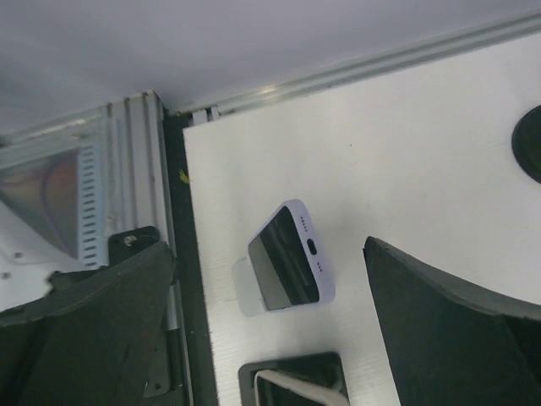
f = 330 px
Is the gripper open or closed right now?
The gripper is open.

Along the viewing direction, how far away is the surface at <506, 113>?
40.4cm.

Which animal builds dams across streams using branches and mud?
A beaver

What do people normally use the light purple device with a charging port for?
Calls, messages and apps

Let me know how far beyond the lavender phone @ <287, 266> the point @ <243, 292> sits along the viewing direction.
14.5cm.

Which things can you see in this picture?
Phone, white table, gripper fingers, metal frame, dark round object, dark object with a pale strip

